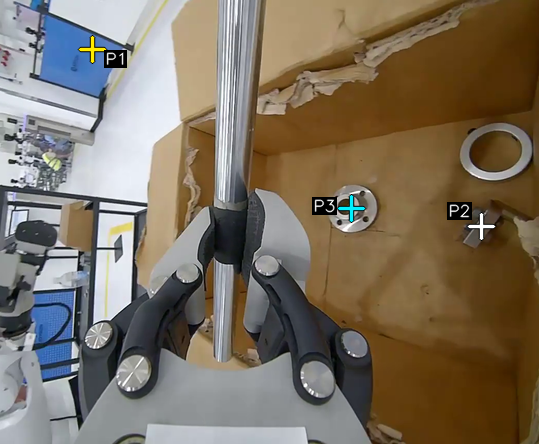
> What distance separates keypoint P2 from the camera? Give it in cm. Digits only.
22.5
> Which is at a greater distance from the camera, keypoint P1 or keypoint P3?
keypoint P1
